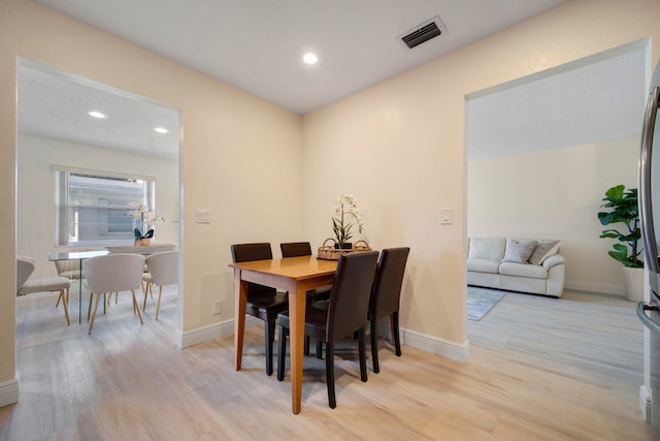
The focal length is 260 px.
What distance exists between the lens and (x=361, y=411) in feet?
5.01

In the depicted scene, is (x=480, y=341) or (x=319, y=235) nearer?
(x=480, y=341)

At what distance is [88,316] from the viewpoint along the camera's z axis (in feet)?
9.68

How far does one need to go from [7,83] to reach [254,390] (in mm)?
2414

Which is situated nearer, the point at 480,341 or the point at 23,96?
the point at 480,341

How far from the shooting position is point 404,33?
1.96 m

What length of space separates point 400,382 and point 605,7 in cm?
268

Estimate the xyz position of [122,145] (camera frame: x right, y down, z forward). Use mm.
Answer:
(-3622, -1312, 4570)

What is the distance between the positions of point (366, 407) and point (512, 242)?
426 cm

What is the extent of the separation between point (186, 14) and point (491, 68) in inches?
87.4

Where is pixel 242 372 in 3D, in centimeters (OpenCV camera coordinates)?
(-64, 112, 194)

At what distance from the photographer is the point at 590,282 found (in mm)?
4234

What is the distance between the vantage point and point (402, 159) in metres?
2.44

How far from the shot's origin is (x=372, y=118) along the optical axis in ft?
8.73

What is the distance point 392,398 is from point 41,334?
329 cm

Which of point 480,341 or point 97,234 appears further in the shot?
point 97,234

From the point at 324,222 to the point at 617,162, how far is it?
4717mm

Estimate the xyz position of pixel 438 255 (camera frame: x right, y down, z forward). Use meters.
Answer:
(0.92, 0.30, 2.21)

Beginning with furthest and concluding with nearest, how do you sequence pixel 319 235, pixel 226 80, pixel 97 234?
pixel 97 234
pixel 319 235
pixel 226 80

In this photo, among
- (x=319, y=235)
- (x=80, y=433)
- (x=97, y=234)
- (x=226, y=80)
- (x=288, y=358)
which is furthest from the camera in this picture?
(x=97, y=234)

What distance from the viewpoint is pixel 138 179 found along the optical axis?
5.05 metres

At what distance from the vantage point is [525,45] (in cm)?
183

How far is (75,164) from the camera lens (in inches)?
174
